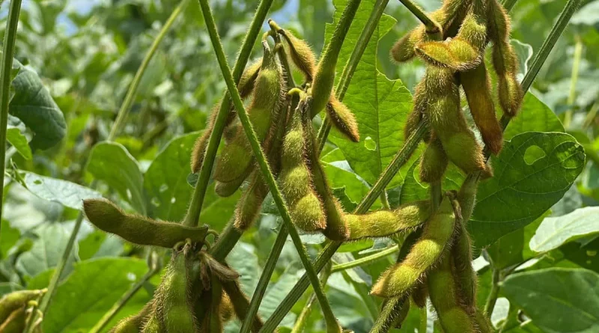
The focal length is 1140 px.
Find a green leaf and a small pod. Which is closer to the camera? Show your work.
Green leaf: at (524, 184), depth: about 40.5 cm
Small pod: at (261, 126), depth: about 36.0 cm
Compare the depths: 36.0 < 40.5
Closer: small pod
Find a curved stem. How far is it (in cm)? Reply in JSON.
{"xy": [365, 260], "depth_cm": 42.0}
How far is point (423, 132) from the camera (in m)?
0.36
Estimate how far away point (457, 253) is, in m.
0.35
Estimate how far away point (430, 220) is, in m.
0.35
